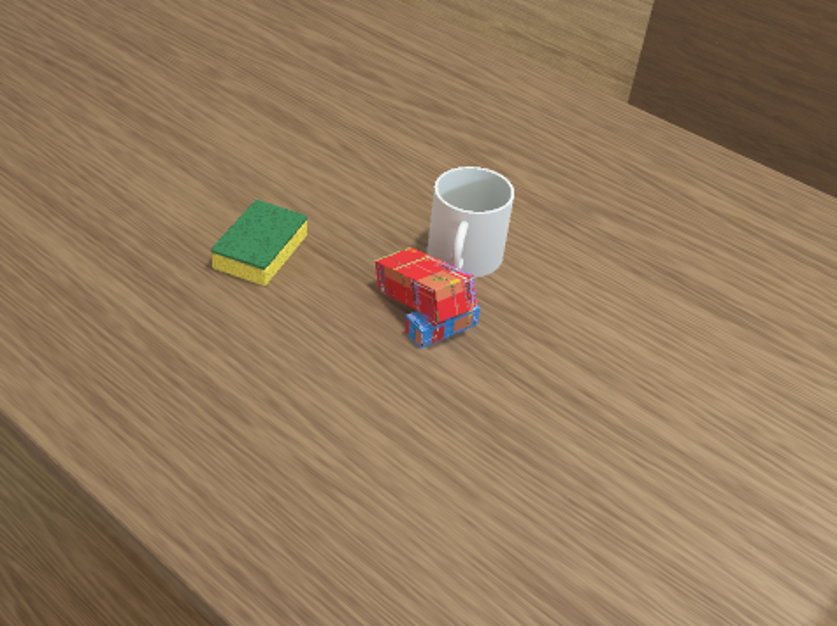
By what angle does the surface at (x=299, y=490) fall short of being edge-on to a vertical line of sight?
90 degrees

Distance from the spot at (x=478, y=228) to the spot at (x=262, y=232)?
10in

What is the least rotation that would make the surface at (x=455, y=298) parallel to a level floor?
71 degrees

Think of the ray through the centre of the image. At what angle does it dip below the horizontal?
42 degrees

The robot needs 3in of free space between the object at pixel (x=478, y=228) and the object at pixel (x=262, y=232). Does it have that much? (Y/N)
Y

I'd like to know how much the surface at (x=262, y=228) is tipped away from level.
0 degrees

